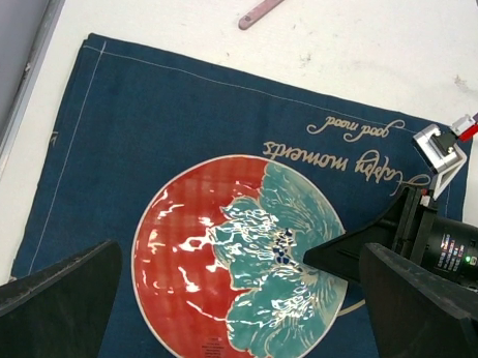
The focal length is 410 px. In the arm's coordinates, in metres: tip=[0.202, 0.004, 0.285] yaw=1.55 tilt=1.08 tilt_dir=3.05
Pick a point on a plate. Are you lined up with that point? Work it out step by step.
Plate: pixel (208, 259)
Where the gripper would land, going straight down: (216, 269)
Offset right in the picture ≈ -0.008 m
Offset up in the picture ≈ 0.010 m
Picture right, in the arm's axes = (cos(yaw), sin(yaw)) = (cos(1.55), sin(1.55)) = (0.021, 1.000)
Picture up, in the arm's axes = (-sin(yaw), cos(yaw)) = (-1.000, 0.021)
Move = offset right × picture right + offset up × picture up = -0.008 × (0.021, 1.000) + 0.010 × (-1.000, 0.021) = (-0.010, -0.008) m
Target = tip + move = (0.202, 0.004) + (-0.010, -0.008) = (0.192, -0.004) m
Length of the move = √((-0.010)² + (-0.008)²) = 0.013 m
Lined up (within 0.02 m)? 0.013 < 0.02, so yes
